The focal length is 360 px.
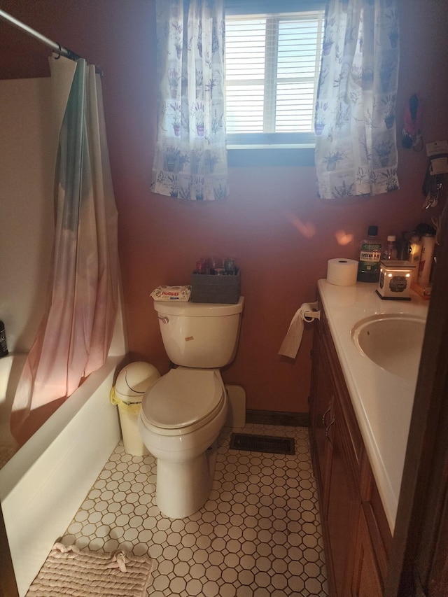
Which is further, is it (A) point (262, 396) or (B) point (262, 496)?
(A) point (262, 396)

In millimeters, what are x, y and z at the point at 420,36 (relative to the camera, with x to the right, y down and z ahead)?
(794, -1059, 1468)

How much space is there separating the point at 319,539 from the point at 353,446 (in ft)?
2.89

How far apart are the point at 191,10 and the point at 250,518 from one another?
2.14 metres

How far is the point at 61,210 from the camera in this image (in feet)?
5.16

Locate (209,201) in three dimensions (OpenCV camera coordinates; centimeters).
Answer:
(-7, -47, 178)

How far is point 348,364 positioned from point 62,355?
132 centimetres

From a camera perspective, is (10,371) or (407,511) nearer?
(407,511)

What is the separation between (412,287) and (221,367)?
1029 millimetres

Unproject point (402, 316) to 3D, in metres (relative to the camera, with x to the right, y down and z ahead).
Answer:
(0.63, 0.06, 1.28)

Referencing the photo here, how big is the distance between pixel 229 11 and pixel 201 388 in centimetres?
164

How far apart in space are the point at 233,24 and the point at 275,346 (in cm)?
153

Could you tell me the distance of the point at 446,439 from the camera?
34 centimetres

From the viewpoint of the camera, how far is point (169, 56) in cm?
153

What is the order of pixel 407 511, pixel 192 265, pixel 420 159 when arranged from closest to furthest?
pixel 407 511 → pixel 420 159 → pixel 192 265

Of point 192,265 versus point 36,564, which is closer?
point 36,564

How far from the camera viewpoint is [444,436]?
0.34 metres

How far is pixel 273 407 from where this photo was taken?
6.84ft

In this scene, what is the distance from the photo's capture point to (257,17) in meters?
1.58

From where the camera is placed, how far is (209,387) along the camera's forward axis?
165cm

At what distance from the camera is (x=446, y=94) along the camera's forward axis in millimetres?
1503

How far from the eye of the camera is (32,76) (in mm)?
1684

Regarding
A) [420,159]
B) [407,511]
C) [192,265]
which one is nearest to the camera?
[407,511]
